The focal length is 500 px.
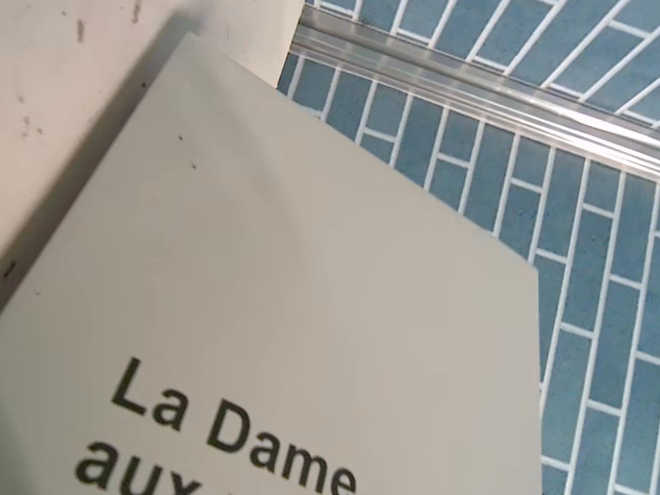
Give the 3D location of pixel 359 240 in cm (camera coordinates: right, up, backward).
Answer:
(1.0, 0.1, -17.5)

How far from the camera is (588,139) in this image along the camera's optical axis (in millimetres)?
558

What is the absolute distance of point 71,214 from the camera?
0.123 m

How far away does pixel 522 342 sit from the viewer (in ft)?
0.636

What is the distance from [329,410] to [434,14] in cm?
44.5

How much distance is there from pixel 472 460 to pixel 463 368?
29mm

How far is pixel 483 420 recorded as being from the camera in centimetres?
16.6

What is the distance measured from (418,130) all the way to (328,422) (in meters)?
0.456

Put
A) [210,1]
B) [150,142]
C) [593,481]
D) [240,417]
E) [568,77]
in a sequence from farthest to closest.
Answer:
[568,77]
[593,481]
[210,1]
[150,142]
[240,417]

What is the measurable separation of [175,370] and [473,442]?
0.326 ft

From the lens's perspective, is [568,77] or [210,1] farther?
[568,77]

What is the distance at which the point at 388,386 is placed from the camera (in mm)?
153

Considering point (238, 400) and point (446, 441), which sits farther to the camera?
point (446, 441)

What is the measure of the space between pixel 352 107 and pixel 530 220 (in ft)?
0.723

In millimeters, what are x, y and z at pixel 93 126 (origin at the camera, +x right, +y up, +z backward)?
(-72, 34, -153)

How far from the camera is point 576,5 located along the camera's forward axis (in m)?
0.442

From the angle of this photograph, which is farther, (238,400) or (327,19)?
(327,19)

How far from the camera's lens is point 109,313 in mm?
116

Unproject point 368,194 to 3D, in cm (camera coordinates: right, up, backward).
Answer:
(1.4, 1.7, -18.8)

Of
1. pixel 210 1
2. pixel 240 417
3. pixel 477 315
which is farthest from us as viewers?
pixel 210 1

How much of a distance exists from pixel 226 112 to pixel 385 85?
1.370ft

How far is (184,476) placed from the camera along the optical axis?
4.21 inches

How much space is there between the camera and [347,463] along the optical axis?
132 millimetres
